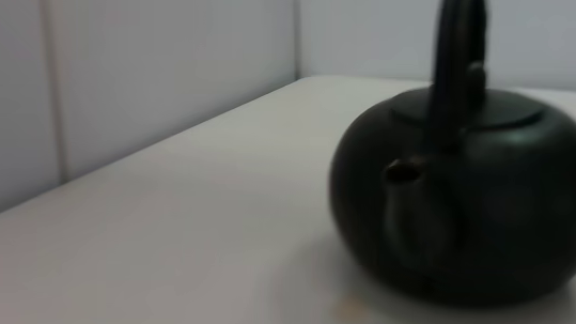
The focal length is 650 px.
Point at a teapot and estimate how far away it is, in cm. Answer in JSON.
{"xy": [467, 209], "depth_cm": 27.5}
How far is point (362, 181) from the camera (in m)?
0.314
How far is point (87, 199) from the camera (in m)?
0.476
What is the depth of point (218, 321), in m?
0.314
